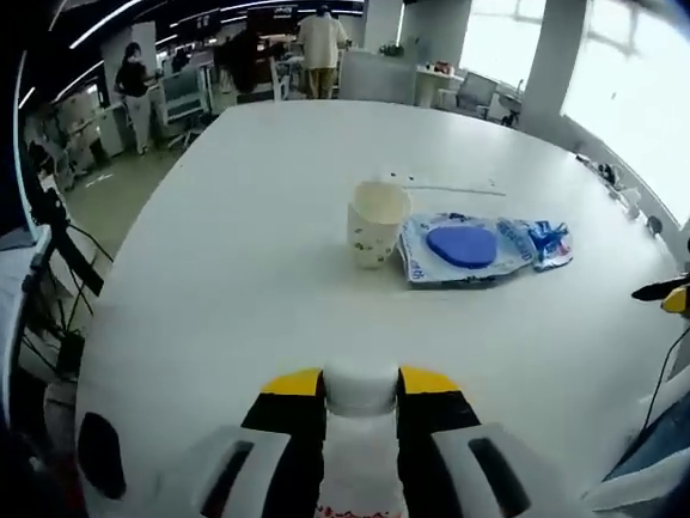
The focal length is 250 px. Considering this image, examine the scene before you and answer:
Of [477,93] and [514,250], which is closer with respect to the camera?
[514,250]

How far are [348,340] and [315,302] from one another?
0.06 m

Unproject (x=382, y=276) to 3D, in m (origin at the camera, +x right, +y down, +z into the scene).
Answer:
(0.042, 0.021, 0.287)

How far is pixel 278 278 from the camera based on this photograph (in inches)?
10.94

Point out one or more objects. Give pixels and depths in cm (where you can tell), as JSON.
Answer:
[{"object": "clear water bottle", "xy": [360, 476]}, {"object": "paper cup", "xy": [378, 223], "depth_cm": 23.1}, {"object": "white table", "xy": [245, 273], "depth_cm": 27.9}]

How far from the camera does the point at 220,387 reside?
19.2cm

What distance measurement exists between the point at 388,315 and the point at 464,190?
315 mm

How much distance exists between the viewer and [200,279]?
0.880 ft

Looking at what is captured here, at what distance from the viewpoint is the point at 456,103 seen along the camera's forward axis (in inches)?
96.57

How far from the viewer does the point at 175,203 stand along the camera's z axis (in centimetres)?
36.3

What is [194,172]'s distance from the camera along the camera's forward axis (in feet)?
1.41

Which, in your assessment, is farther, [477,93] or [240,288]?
[477,93]

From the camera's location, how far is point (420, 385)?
8.7 centimetres

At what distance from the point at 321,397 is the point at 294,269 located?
0.21m

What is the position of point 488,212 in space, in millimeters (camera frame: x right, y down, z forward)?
(254, -84, 392)

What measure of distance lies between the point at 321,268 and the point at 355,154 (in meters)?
0.30

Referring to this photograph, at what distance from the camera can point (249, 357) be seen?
8.49 inches

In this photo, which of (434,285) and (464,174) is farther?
(464,174)
